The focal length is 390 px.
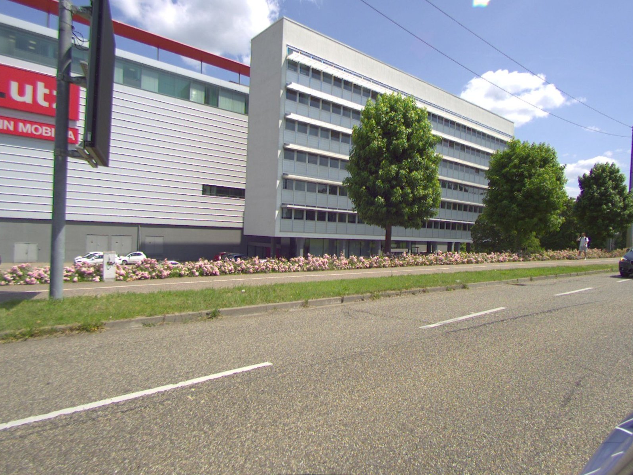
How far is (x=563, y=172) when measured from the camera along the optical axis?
25113mm

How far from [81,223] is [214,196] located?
1769 centimetres

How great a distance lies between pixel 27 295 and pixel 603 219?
37.0 metres

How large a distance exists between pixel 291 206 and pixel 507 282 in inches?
1360

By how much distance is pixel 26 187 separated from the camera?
44.2 m

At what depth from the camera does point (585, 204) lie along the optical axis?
32935mm

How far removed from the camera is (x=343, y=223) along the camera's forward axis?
5223cm

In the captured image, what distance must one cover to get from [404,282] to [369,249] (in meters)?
6.01

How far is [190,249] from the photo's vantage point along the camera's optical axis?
186 ft

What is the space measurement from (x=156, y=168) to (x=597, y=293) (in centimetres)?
5264

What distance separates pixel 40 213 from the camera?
45.1 meters

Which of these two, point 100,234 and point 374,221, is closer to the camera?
point 374,221

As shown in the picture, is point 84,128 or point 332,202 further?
point 332,202

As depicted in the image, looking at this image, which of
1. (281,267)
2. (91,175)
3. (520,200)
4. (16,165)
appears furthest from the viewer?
(91,175)

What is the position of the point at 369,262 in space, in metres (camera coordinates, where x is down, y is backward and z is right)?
(1.02, -16.91, 2.29)

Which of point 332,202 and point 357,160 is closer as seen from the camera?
point 357,160

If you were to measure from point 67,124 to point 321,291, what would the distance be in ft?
20.1

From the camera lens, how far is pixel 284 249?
220 feet

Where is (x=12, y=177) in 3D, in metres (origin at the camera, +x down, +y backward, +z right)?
(-6.43, -43.29, -33.87)

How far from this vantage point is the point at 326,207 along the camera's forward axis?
165ft

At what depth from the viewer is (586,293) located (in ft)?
34.9

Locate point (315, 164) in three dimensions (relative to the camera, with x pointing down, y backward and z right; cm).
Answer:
(-884, -4895, -11)

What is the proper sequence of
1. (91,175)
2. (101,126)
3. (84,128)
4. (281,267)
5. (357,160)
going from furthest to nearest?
(91,175) > (357,160) > (281,267) > (101,126) > (84,128)
